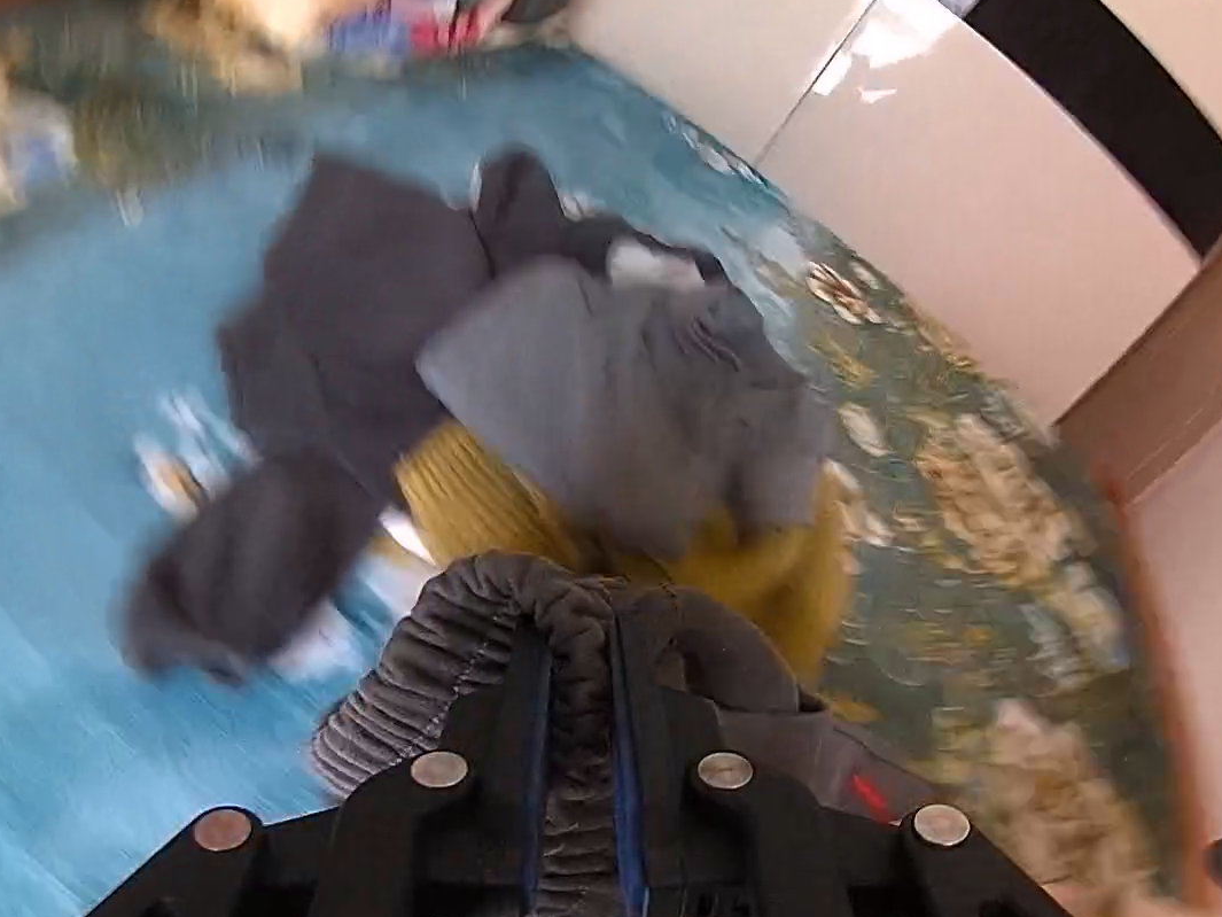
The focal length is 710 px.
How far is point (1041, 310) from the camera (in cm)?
123.4
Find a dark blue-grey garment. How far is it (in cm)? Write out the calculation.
Pixel: (650, 406)
Edges: (512, 274), (780, 525)
Apparent span = √((780 − 512)² + (525 − 274)²) = 367 px
True span ≈ 23.6 cm
Distance from the camera = focal length × true span / apparent span = 710 × 23.6 / 367 = 45.7 cm
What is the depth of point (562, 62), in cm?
117.2
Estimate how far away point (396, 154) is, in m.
0.696
